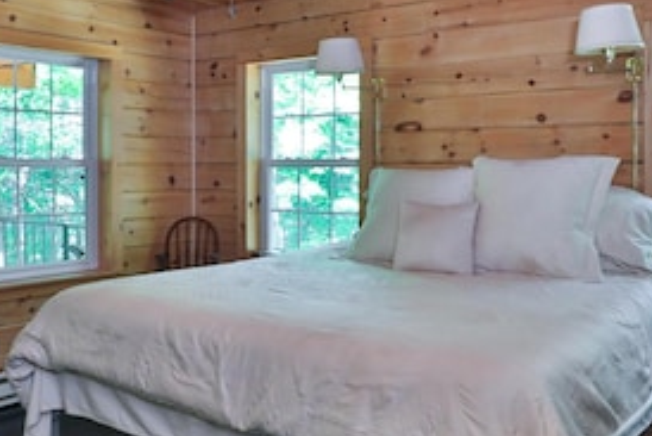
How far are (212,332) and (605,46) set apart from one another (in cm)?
214

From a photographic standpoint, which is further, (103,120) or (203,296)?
(103,120)

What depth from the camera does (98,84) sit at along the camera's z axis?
467cm

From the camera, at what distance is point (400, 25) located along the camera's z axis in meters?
4.31

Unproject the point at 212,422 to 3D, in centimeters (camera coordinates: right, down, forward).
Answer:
(-34, 62, 231)

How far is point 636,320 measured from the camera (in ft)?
8.49

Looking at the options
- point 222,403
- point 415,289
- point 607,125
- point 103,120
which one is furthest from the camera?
point 103,120

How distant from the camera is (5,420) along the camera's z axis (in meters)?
3.86

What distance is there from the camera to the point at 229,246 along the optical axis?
505 cm

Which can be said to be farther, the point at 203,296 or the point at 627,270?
the point at 627,270

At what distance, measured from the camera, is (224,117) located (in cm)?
507

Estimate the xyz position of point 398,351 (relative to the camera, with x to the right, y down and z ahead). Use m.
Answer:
(0.18, 0.33, 1.96)

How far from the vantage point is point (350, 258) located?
366cm

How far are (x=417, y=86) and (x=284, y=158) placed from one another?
3.52ft

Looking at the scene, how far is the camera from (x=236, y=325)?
2.27 meters

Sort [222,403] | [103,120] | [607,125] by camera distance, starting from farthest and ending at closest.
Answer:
[103,120]
[607,125]
[222,403]

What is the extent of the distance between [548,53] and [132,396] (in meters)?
2.54

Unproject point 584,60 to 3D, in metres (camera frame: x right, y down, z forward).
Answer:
(1.19, -0.73, 3.72)

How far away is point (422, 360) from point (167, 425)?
995mm

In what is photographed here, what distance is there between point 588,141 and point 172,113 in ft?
8.71

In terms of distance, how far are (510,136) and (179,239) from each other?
2.29 metres

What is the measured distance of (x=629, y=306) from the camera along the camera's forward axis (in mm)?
2656

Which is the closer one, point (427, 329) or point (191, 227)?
point (427, 329)
